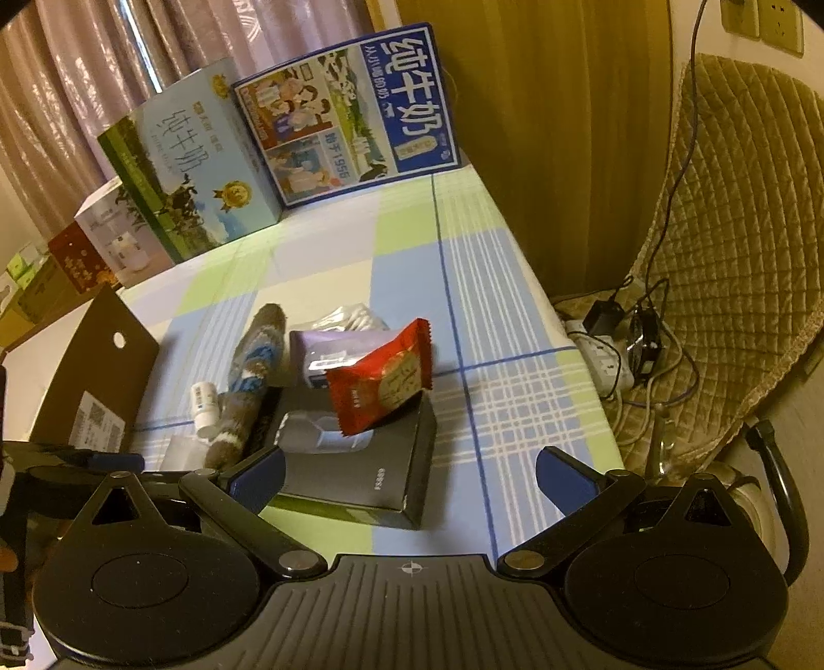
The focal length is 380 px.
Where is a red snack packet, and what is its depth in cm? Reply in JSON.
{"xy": [373, 387], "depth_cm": 20.8}
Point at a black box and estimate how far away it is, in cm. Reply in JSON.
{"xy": [370, 475], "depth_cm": 20.9}
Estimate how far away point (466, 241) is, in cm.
39.6
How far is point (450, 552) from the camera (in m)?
0.210
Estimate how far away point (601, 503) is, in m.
0.072
